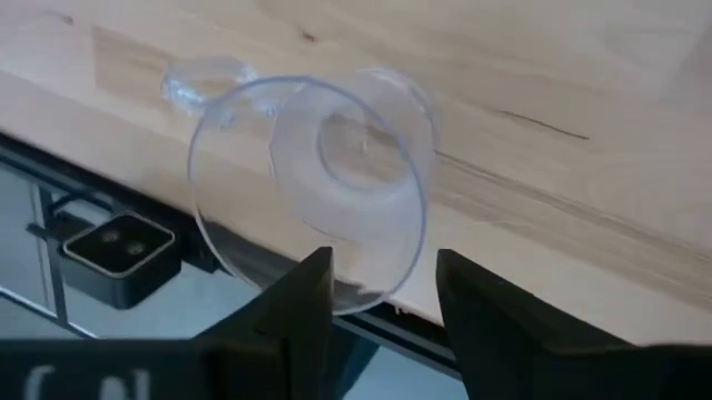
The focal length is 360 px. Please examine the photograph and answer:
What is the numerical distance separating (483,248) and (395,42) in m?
0.10

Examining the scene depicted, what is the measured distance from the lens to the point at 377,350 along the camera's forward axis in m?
0.23

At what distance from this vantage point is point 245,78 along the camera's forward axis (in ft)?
0.60

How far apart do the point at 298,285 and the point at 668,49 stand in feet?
0.50

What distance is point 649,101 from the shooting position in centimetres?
13.5

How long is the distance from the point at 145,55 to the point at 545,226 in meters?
0.22

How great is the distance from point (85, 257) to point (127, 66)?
0.11 m

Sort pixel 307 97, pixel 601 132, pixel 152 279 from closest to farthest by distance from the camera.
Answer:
pixel 601 132 → pixel 307 97 → pixel 152 279

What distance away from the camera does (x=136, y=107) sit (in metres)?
0.21

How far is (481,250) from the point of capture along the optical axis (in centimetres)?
17.9

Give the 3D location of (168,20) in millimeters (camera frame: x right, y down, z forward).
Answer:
(-95, -91, 182)

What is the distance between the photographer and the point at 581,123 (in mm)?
145

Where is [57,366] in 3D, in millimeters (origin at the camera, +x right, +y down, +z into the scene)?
(-29, 16, 35)

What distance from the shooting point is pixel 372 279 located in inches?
8.16

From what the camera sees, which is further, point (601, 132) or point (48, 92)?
point (48, 92)

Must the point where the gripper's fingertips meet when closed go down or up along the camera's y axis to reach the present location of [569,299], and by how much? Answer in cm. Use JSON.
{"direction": "down", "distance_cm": 3.1}

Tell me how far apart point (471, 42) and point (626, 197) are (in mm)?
92

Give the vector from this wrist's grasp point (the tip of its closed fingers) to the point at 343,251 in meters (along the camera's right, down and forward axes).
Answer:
(-0.017, 0.012, 0.097)

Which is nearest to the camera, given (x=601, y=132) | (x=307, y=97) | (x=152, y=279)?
(x=601, y=132)

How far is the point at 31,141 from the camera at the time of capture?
0.25m

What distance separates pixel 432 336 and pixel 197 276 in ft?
0.51

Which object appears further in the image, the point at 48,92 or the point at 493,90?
the point at 48,92

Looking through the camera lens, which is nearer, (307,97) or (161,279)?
(307,97)

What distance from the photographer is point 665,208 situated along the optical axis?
0.15m

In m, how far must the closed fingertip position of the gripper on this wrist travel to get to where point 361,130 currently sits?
0.08

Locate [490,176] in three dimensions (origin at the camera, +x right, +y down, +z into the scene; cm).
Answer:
(6.1, -1.0, 16.4)

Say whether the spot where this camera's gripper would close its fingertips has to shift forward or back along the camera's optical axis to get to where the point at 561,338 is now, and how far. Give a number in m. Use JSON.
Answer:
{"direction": "back", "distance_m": 0.052}
